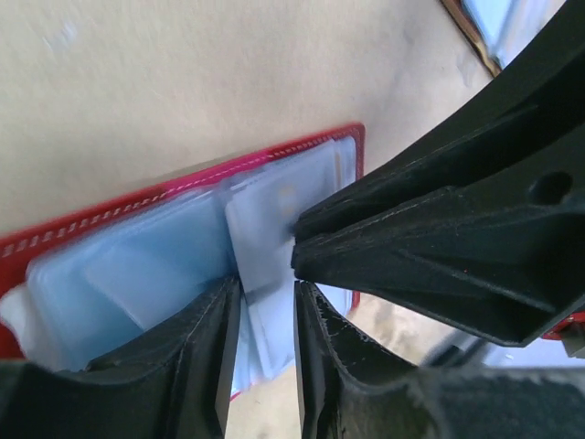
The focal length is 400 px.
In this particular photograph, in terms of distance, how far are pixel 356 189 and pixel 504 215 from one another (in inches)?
1.84

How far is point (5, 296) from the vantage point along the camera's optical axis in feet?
0.317

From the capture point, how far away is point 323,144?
167 mm

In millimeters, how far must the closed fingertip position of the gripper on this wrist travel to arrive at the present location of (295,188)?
40

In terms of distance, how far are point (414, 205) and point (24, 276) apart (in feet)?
0.355

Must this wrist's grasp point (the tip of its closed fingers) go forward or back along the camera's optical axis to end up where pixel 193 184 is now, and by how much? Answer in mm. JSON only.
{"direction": "back", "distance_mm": 19}

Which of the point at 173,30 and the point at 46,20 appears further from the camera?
the point at 173,30

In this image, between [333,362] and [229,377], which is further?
[229,377]

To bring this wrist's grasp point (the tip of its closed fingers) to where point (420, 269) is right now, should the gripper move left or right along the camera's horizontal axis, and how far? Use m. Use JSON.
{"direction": "right", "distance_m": 0.051}

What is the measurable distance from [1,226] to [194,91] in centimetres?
6.4

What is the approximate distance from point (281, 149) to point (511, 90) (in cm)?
7.9

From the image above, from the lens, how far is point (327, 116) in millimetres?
169

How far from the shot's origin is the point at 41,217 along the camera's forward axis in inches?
3.96

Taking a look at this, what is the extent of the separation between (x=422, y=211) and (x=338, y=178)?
0.224ft

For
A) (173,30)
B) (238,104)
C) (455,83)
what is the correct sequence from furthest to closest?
(455,83)
(238,104)
(173,30)

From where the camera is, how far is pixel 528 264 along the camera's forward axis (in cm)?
11.7

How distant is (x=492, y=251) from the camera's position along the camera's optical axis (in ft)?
0.382

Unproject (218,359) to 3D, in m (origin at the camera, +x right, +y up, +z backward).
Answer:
(-0.020, -0.037, -0.105)

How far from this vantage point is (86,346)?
108mm

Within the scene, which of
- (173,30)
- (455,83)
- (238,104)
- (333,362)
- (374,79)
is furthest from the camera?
(455,83)

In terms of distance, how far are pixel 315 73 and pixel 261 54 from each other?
1.15 inches

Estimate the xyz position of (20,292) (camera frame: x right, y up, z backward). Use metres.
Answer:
(-0.069, -0.018, -0.098)

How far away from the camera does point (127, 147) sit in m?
0.112

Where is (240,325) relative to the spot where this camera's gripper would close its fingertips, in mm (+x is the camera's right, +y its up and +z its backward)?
(-10, -16, -5)

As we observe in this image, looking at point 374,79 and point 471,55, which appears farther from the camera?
point 471,55

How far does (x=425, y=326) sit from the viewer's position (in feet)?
1.096

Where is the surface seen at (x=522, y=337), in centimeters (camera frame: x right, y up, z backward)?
(7.3, -3.8, -12.6)
